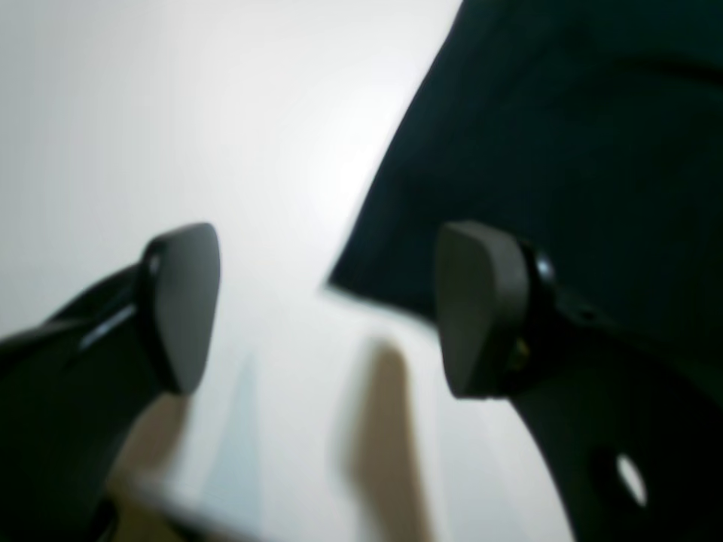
1. Determine whether the surface at [453, 187] is positioned at a distance of less than 28 centimetres from the camera.
Yes
2. Determine whether the surface at [333, 357] is positioned at a distance of less than 8.6 centimetres from the camera.
No
3. Determine whether the surface at [633, 287] is positioned at a distance of less than 50 centimetres from the camera.
Yes
4. Determine whether the surface at [324, 217] is positioned at a distance of less than 7 centimetres from the camera.
No
5. Determine whether the surface at [367, 111] is positioned at a distance of less than 10 centimetres from the camera.
No
